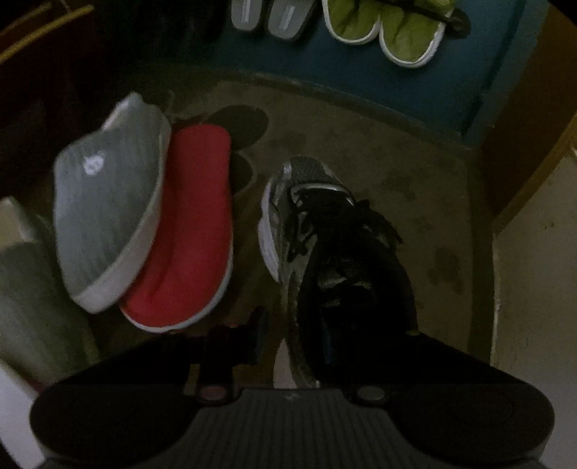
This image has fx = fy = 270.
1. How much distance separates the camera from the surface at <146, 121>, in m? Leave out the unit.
0.215
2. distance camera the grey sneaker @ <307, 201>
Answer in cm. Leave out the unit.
17.1
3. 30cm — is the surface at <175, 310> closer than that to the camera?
yes
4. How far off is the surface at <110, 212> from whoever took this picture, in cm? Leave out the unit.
16.3
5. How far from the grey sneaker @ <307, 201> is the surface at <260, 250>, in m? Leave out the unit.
0.091
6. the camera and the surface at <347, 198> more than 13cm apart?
yes
